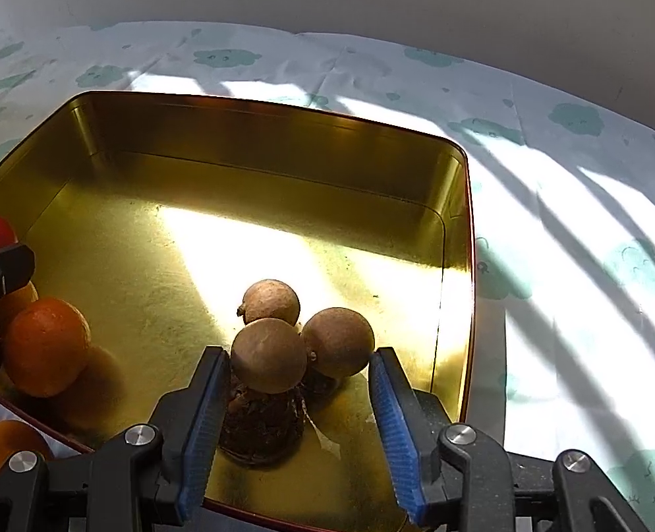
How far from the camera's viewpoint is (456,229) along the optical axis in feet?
0.599

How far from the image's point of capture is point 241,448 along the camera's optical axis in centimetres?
13.7

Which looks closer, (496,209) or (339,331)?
(339,331)

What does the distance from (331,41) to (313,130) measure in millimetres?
222

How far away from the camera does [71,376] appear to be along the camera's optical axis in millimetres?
133

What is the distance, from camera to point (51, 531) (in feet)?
0.171

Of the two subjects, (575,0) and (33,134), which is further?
(575,0)

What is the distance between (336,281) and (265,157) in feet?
0.282

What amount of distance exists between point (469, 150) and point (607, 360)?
0.558ft

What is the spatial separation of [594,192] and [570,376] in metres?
0.164

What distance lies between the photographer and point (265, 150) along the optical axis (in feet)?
0.725

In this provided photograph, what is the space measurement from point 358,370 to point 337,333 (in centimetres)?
1.4

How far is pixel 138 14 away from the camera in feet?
1.704

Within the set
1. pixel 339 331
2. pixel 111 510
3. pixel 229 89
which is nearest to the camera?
pixel 111 510

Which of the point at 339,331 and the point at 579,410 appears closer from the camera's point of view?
the point at 339,331

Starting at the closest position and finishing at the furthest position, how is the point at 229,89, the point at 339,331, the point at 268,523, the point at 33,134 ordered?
1. the point at 268,523
2. the point at 339,331
3. the point at 33,134
4. the point at 229,89

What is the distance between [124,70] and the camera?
1.062 ft

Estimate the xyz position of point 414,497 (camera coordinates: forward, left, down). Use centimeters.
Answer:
(7.0, -1.8, 4.6)

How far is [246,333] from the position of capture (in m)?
0.113

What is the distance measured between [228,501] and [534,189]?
25.6 centimetres

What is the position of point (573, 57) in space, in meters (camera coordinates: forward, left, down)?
(0.409, -0.331, -0.269)

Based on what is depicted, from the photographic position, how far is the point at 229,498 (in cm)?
12.9

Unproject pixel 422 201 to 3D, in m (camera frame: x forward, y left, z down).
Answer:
(0.220, -0.053, -0.036)
